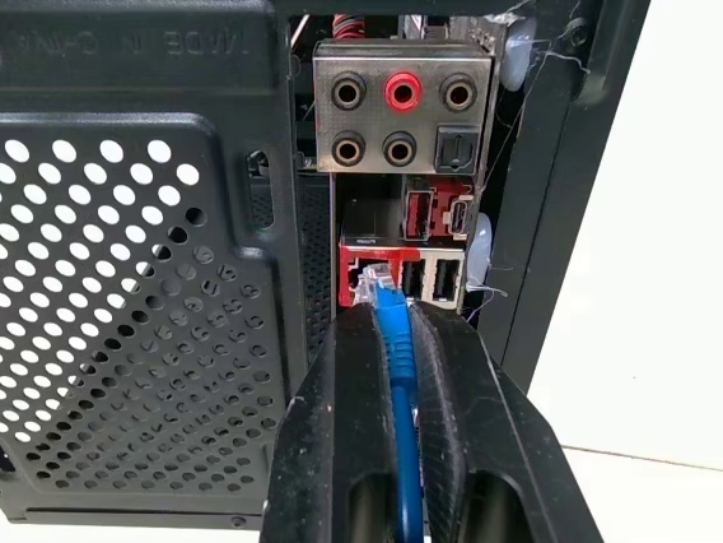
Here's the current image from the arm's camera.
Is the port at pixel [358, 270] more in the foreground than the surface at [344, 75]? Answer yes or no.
No.

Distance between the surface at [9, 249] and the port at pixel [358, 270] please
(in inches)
It's about 3.5 in.

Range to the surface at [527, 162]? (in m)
Depth: 0.115 m.

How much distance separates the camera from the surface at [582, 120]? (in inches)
Depth: 4.3 in.

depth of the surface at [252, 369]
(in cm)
Close to 14.7 cm.

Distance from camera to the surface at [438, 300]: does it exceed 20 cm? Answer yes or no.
No.

